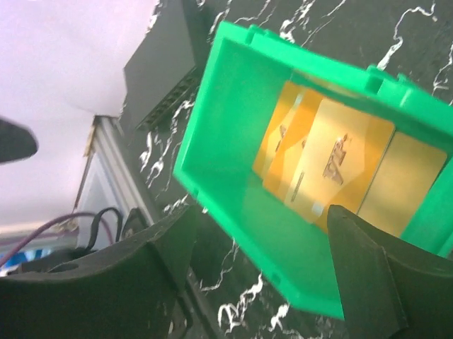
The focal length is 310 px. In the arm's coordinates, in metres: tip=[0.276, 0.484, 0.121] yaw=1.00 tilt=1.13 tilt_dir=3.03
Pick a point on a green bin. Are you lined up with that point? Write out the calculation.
Green bin: pixel (261, 49)
Where the gripper would land if lowered vertically: (350, 203)
Error right in the image ≈ -0.010 m
Error up in the image ≈ 0.091 m
Image right, in the arm's axes = (cos(yaw), sin(yaw)) = (cos(1.00), sin(1.00)) = (0.540, 0.841)
Image up, in the arm's axes = (-sin(yaw), cos(yaw)) = (-0.841, 0.540)
Move = error right × image right + error up × image up = -0.010 × (0.540, 0.841) + 0.091 × (-0.841, 0.540) = (-0.082, 0.041) m
Target = tip + move = (0.276, 0.484) + (-0.082, 0.041) = (0.194, 0.525) m
Distance to move = √((-0.082)² + 0.041²) = 0.092 m
Lined up (within 0.02 m)? 0.092 ≥ 0.02, so no
